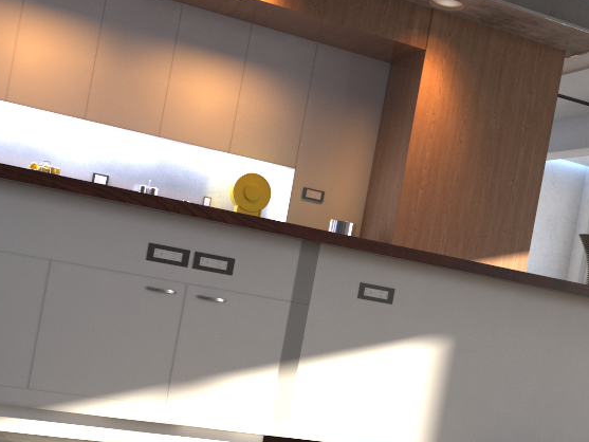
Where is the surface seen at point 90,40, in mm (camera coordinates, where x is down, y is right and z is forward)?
(-1143, -1302, 6163)

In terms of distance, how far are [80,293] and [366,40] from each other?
350cm

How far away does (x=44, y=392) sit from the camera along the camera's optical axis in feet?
11.4

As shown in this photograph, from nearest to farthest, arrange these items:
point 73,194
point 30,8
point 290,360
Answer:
point 73,194 → point 290,360 → point 30,8

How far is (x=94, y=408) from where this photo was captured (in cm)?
352

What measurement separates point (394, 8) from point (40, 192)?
3470 millimetres

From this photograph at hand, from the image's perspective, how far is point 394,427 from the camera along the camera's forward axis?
12.9 ft

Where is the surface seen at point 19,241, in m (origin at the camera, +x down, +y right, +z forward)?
(0.08, -1.00, 3.44)

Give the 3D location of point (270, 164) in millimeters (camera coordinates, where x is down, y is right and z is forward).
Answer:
(-392, -169, 6634)

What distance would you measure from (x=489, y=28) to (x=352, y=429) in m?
3.59

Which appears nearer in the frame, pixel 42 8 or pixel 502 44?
pixel 42 8

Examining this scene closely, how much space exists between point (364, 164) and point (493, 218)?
3.29 feet

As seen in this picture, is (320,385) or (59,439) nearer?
(59,439)

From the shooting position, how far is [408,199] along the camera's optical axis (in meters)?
6.29

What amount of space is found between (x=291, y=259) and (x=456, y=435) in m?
1.10

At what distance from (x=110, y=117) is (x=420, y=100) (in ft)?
6.70

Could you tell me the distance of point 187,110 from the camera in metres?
6.37

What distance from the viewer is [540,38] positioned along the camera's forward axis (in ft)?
21.5

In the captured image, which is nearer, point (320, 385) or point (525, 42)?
point (320, 385)

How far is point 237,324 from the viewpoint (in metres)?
3.71

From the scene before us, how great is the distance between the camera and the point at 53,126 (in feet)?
20.7

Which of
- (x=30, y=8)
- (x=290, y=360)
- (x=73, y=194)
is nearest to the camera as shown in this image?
(x=73, y=194)

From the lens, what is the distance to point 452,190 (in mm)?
6399
